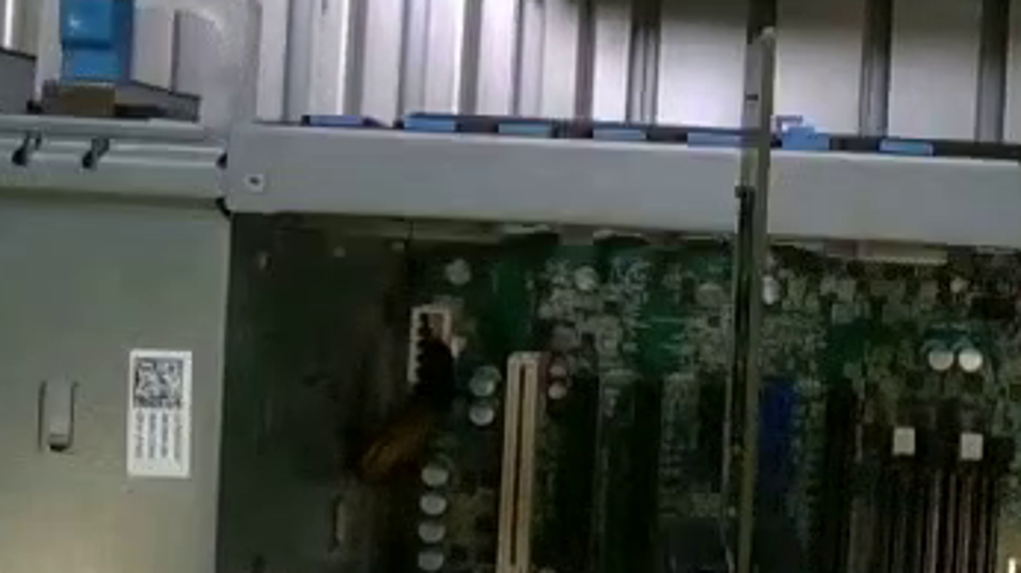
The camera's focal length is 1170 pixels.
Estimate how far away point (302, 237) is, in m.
0.28
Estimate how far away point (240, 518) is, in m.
0.25
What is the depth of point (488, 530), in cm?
37.8
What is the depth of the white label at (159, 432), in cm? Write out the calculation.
Physical size: about 2.5 cm
Endpoints: (159, 352), (159, 477)
Size in the image = 477 - 352 = 125 px
Depth = focal length * physical size / size in the image = 1170 * 2.5 / 125 = 23.4 cm
